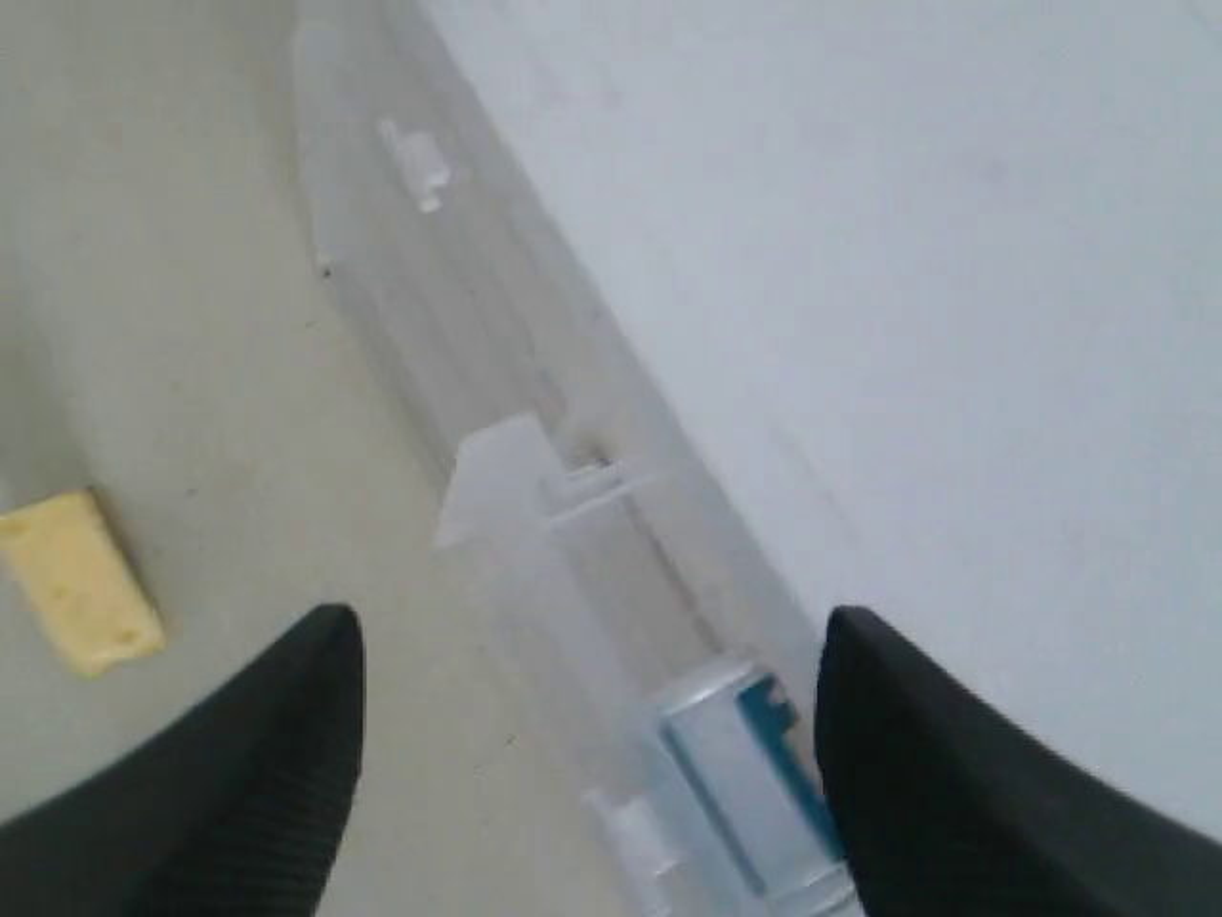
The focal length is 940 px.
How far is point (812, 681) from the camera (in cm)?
18.3
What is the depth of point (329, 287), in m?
0.447
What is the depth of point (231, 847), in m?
0.076
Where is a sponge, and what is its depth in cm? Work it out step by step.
Location: (65, 558)
Opposite edges: (37, 505), (120, 661)
Size in pixels = sqrt((120 - 37)**2 + (661 - 505)**2) = 177 px
Real size ~ 6.6 cm
Depth = focal length * real size / size in pixels = 940 * 6.6 / 177 = 35.1 cm
